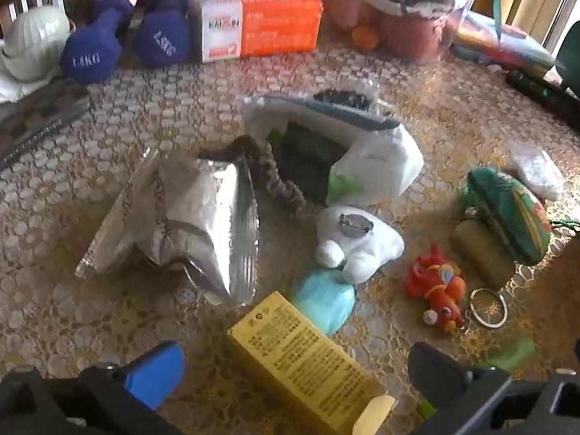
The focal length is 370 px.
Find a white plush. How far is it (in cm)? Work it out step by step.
Location: (356, 240)
Opposite edges: (315, 219), (384, 264)
Apparent span = sqrt((384 - 315)^2 + (264 - 219)^2) = 82 px
Actual span ≈ 4.7 cm
Distance from the camera = focal length * actual span / apparent span = 370 * 4.7 / 82 = 21.2 cm
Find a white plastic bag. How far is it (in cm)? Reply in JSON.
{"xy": [356, 152], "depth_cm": 20.5}
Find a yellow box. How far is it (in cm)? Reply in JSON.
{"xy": [306, 365], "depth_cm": 15.4}
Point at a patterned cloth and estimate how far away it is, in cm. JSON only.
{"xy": [6, 278], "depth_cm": 18.6}
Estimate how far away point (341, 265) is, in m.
0.197
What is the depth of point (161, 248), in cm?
17.7
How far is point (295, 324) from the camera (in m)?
0.163
